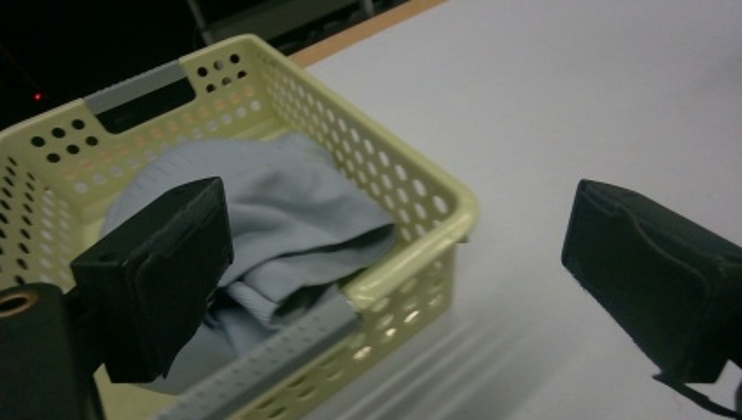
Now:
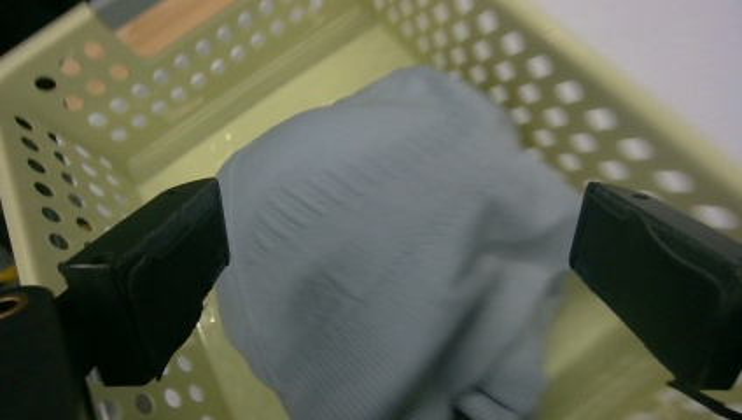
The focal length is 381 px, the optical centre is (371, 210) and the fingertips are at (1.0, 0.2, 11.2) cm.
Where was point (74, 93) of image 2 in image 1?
[56, 152]
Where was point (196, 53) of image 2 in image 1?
[150, 136]
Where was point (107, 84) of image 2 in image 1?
[82, 149]
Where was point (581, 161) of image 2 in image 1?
[369, 177]
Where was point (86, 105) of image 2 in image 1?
[63, 162]
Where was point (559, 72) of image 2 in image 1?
[362, 136]
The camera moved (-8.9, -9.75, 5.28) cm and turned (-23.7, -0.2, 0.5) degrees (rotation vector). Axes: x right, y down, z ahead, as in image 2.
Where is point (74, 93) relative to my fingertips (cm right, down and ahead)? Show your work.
Same point in image 1: (56, 152)
Lens distortion: small
With the camera's turn undone = (56, 152) rotated by (23.7, 0.2, -0.5) degrees = (4, -27)
Shift in y = -27 - 93 = -120 px
Pixels from centre = -27 - 210 = -237 px
Depth = (focal length · move down - pixels from centre · move ahead) / shift = (381 · (-9.75) - (-237) · 5.28) / (-120) = (-3714.75 - (-1251.36)) / (-120) = -2463.39 / (-120) = 20.5 cm
Right of the camera ≈ -16.2 cm
Down from the camera ≈ -6.4 cm
From the fingertips = (right, down, depth) - fingertips = (-16.2, -6.4, 20.5) - (1.0, 0.2, 11.2) = (-17.2, -6.6, 9.3) cm
Between the fingers? no
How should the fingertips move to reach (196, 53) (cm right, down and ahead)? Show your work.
Same point in image 1: (150, 136)
Lens distortion: small
With the camera's turn undone = (150, 136) rotated by (23.7, 0.2, -0.5) degrees = (108, -51)
Shift in y = -51 - 53 = -104 px
Pixels from centre = -51 - 210 = -261 px
Depth = (focal length · move down - pixels from centre · move ahead) / shift = (381 · (-9.75) - (-261) · 5.28) / (-104) = (-3714.75 - (-1378.08)) / (-104) = -2336.67 / (-104) = 22.5 cm
Right of the camera = (x - centre x) · depth / focal length = (196 - 371) · 22.5 / 381 = -10.3 cm
Down from the camera = (y - centre y) · depth / focal length = (53 - 210) · 22.5 / 381 = -9.3 cm
From the fingertips = (right, down, depth) - fingertips = (-10.3, -9.3, 22.5) - (1.0, 0.2, 11.2) = (-11.3, -9.5, 11.3) cm
Between the fingers? no
